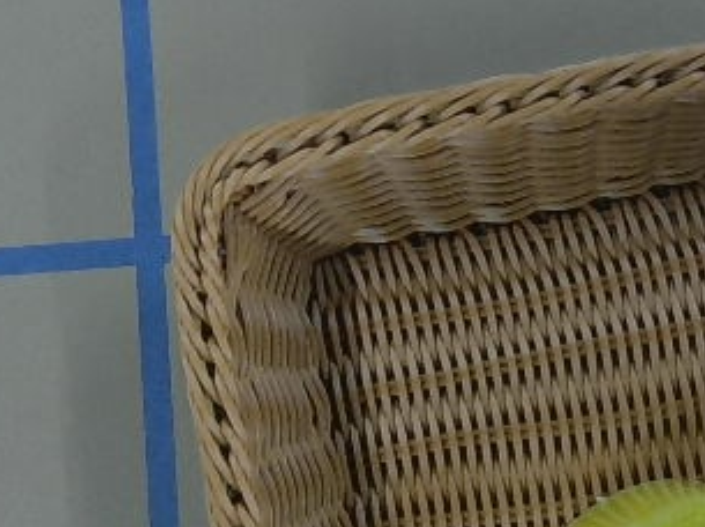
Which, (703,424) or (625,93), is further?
(703,424)

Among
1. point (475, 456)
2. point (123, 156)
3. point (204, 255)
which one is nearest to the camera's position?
point (204, 255)

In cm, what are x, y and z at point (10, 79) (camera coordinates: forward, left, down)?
(38.2, 12.3, -6.6)

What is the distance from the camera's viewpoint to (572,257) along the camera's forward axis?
36.1cm

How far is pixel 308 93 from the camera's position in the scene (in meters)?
0.382

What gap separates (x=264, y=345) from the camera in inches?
13.06

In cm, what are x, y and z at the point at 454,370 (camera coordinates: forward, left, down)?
(35.7, -3.4, 3.6)

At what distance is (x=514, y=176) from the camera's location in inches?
13.50

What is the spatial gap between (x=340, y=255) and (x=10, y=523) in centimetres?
14.5

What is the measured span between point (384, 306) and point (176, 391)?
0.078 metres

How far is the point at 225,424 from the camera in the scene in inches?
12.00

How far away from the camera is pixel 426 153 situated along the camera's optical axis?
327mm

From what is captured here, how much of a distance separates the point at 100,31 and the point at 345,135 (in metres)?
0.120

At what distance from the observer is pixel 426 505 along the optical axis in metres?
0.354

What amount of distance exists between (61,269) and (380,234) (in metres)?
0.113

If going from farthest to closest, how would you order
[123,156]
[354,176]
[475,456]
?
1. [123,156]
2. [475,456]
3. [354,176]

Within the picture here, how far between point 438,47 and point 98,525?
0.672 ft

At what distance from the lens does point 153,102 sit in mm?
382

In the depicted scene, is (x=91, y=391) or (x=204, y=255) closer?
(x=204, y=255)

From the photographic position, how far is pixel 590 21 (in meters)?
0.385

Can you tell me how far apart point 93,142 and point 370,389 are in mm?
132

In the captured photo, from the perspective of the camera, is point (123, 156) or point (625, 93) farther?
point (123, 156)

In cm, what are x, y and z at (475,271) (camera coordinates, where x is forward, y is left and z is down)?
(36.3, -4.1, 0.3)
